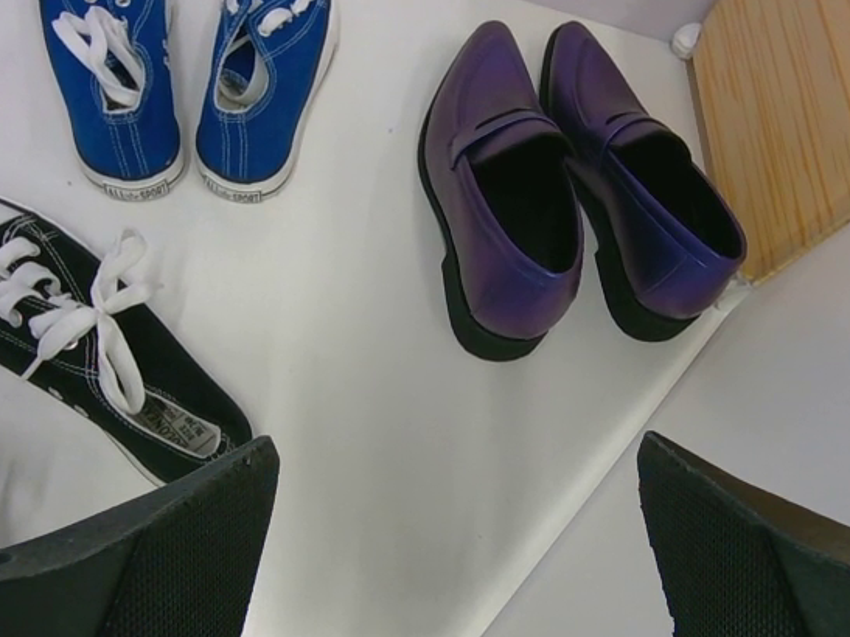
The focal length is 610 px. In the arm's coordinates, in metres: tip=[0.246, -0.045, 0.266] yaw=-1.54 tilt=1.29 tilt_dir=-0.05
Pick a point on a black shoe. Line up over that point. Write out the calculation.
Black shoe: pixel (44, 309)
Spot straight below the gripper: (341, 558)
Offset right in the image ≈ -0.170 m
Offset up in the image ≈ 0.110 m
Image right, in the arm's axes = (cos(yaw), sin(yaw)) = (cos(-1.54), sin(-1.54)) = (0.031, -1.000)
Image up, in the arm's axes = (-sin(yaw), cos(yaw)) = (1.000, 0.031)
Move = offset right * image right + offset up * image up = -0.170 * (0.031, -1.000) + 0.110 * (1.000, 0.031) = (0.105, 0.173) m
New position = tip + move = (0.246, -0.045) + (0.105, 0.173) = (0.351, 0.128) m
Length of the move = sqrt(0.105^2 + 0.173^2) = 0.202 m
Lined up already (within 0.02 m)? 0.202 >= 0.02, so no
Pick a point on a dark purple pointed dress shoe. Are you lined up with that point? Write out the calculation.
Dark purple pointed dress shoe: pixel (498, 185)
Spot straight below the gripper: (341, 558)
Offset right in the image ≈ 0.083 m
Offset up in the image ≈ 0.246 m
Image right, in the arm's axes = (cos(yaw), sin(yaw)) = (cos(-1.54), sin(-1.54)) = (0.031, -1.000)
Image up, in the arm's axes = (-sin(yaw), cos(yaw)) = (1.000, 0.031)
Move = offset right * image right + offset up * image up = 0.083 * (0.031, -1.000) + 0.246 * (1.000, 0.031) = (0.249, -0.075) m
New position = tip + move = (0.246, -0.045) + (0.249, -0.075) = (0.495, -0.120) m
Length of the move = sqrt(0.249^2 + (-0.075)^2) = 0.260 m
Lined up (within 0.02 m)? 0.260 >= 0.02, so no
